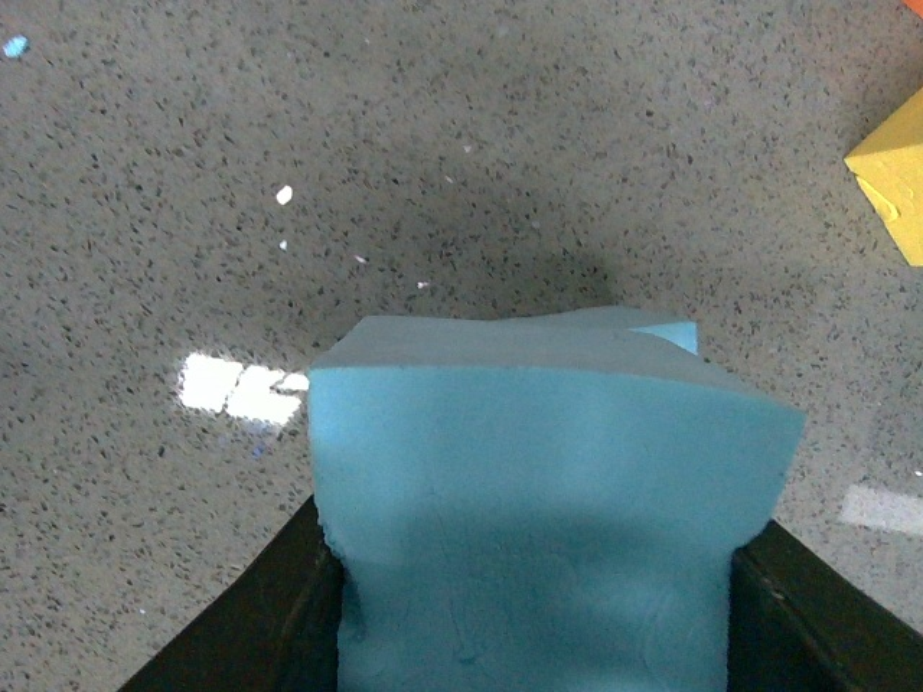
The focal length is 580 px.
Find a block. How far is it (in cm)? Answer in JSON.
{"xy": [542, 486], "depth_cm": 6.9}
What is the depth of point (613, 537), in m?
0.071
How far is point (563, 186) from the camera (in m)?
0.219
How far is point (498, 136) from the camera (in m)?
0.213
